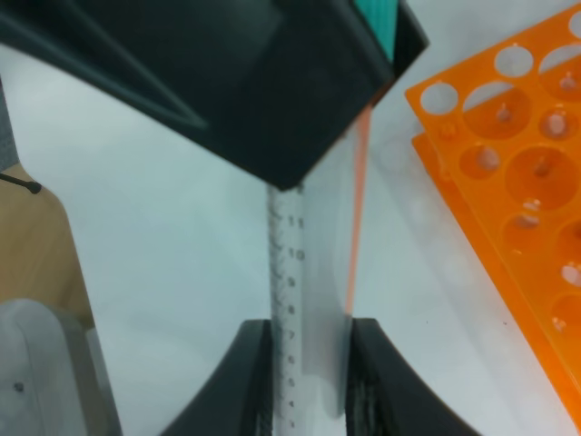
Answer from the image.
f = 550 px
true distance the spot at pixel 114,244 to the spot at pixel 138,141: 0.065 m
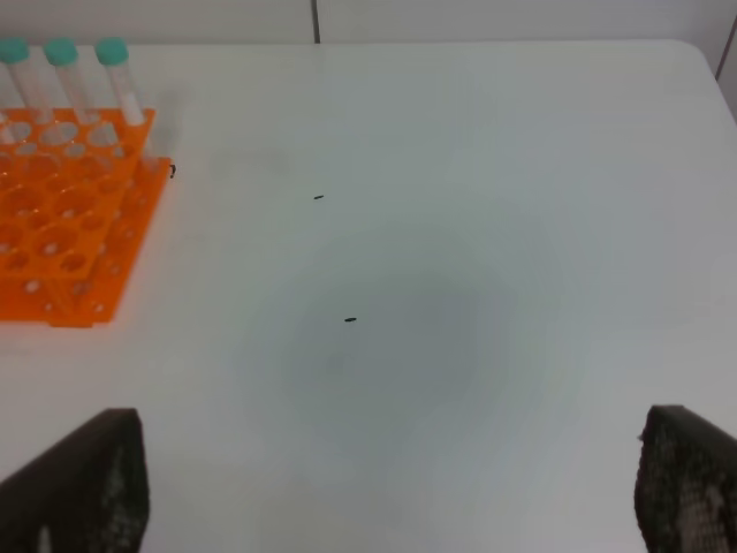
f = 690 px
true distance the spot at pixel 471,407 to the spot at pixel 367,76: 0.358 m
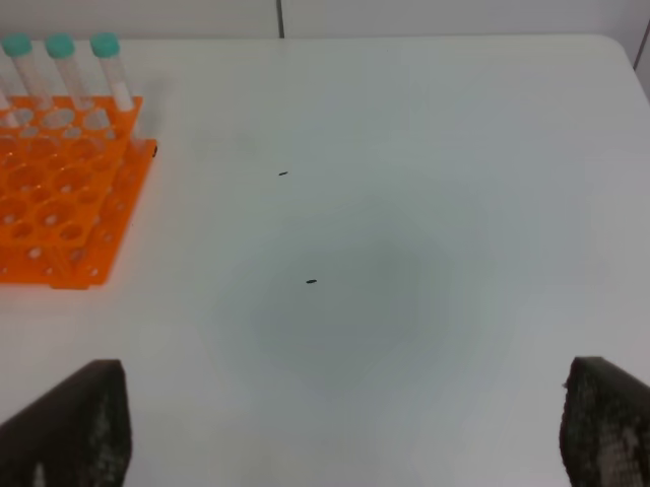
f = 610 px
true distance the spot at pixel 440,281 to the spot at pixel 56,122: 0.332 m
